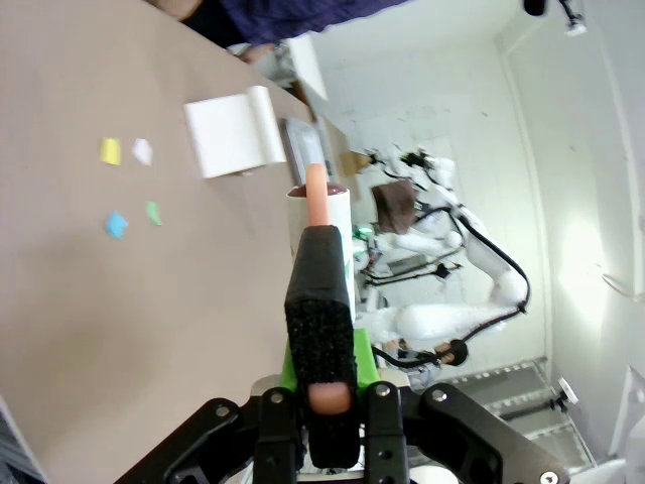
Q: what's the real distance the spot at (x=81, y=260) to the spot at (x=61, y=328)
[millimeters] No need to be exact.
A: 56
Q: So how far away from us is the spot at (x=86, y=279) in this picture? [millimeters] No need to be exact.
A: 238
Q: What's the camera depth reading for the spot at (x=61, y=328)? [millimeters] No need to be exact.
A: 206
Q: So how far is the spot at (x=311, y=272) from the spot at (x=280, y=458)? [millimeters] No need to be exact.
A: 55
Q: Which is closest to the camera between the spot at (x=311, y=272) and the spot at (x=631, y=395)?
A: spot at (x=311, y=272)
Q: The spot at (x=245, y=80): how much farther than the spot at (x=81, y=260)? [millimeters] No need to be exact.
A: 423
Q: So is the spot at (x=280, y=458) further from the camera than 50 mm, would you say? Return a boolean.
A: True
